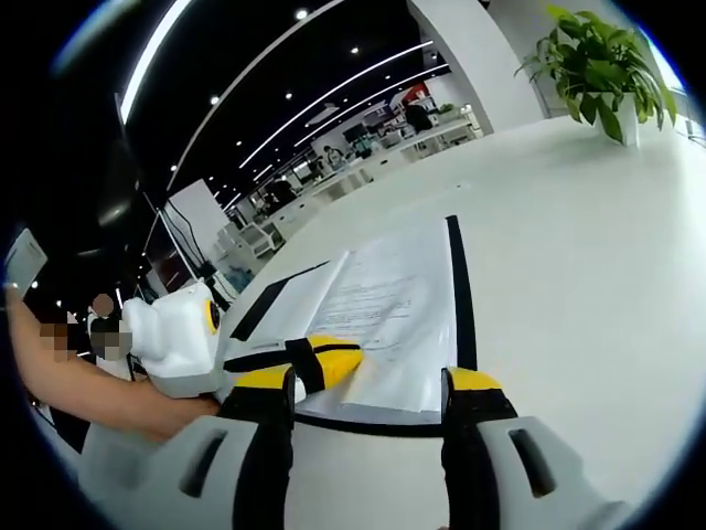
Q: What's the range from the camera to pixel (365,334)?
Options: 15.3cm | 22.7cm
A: 22.7cm
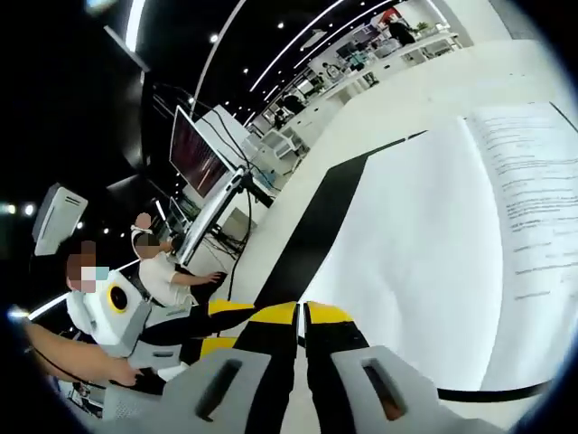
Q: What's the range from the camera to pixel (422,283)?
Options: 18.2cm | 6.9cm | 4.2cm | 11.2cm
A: 11.2cm
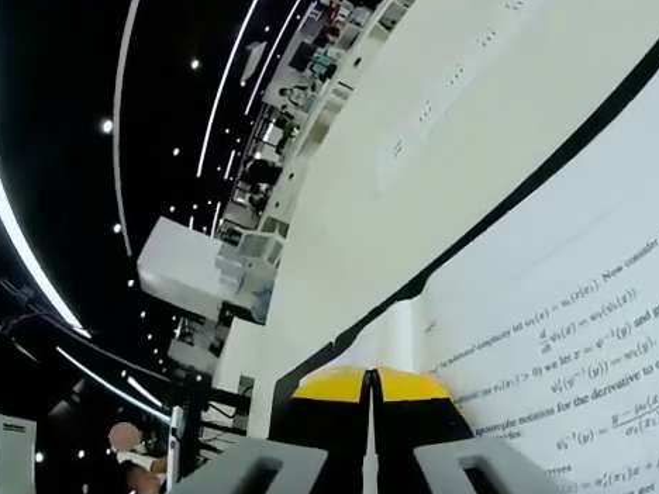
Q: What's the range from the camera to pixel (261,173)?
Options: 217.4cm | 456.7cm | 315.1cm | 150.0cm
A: 456.7cm
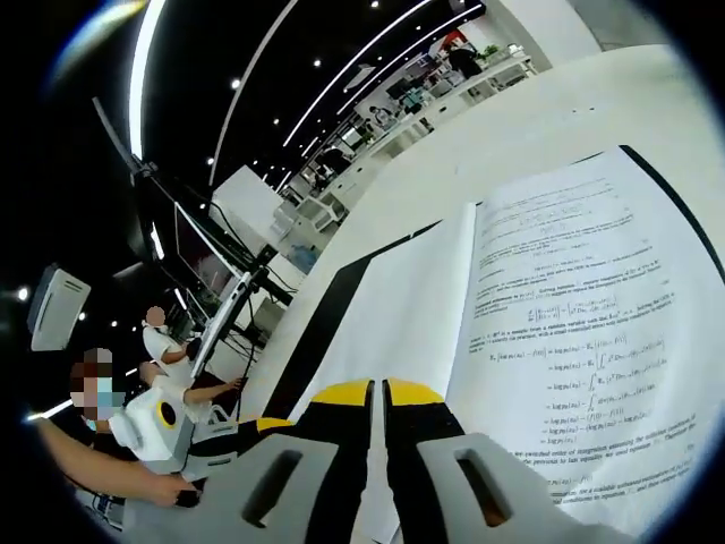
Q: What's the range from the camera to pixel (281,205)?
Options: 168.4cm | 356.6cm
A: 356.6cm
